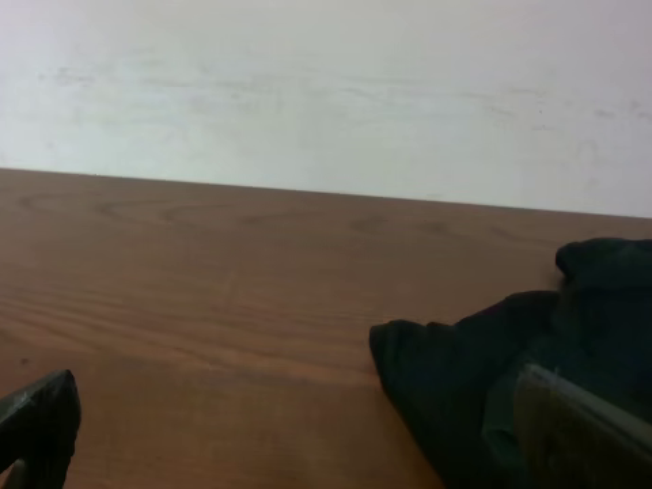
Q1. Let me know the depth of the dark fabric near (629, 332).
A: 562 millimetres
B: 1986 millimetres
C: 299 millimetres
D: 1057 millimetres
A1. C

Q2. Sideways adjustment for the dark fabric?
A: left by 230 millimetres
B: right by 230 millimetres
A2. B

